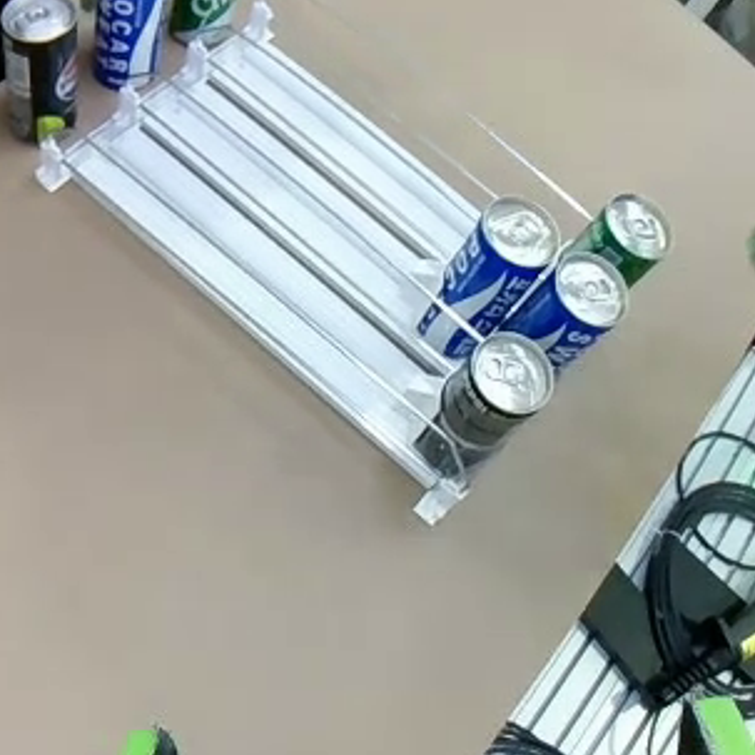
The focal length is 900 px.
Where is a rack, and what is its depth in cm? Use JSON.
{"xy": [275, 183], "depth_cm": 65.8}
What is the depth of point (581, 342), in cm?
55.4
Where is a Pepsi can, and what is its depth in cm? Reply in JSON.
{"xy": [512, 245], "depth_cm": 52.9}
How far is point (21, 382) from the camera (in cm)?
56.1
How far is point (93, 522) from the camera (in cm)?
54.7
